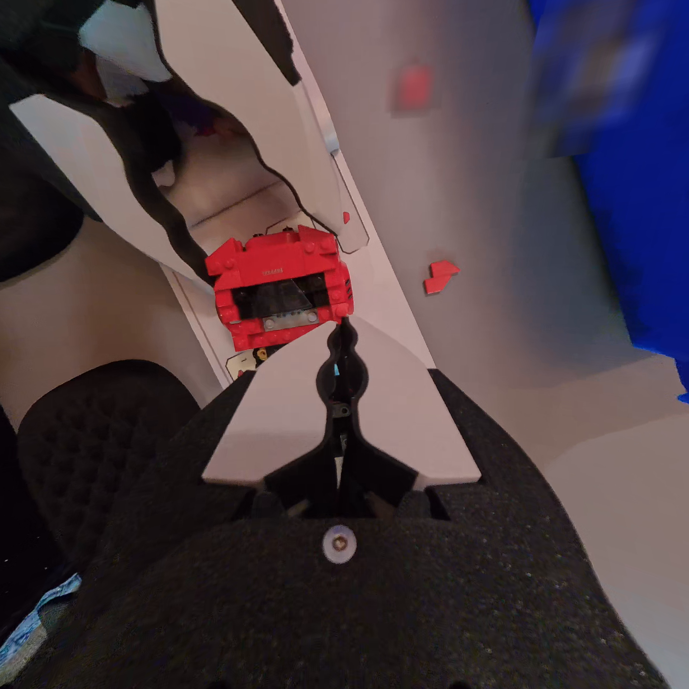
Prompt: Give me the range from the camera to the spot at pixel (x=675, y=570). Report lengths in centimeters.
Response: 17.3 centimeters

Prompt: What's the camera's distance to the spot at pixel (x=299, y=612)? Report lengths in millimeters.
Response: 42 millimeters

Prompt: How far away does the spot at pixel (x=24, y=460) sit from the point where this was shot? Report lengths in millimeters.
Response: 187 millimeters

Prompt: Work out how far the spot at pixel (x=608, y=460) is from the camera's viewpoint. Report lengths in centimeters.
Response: 16.9 centimeters

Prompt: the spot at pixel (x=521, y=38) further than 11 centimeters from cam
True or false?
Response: true

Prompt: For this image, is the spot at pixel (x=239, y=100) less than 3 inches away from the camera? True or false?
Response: false

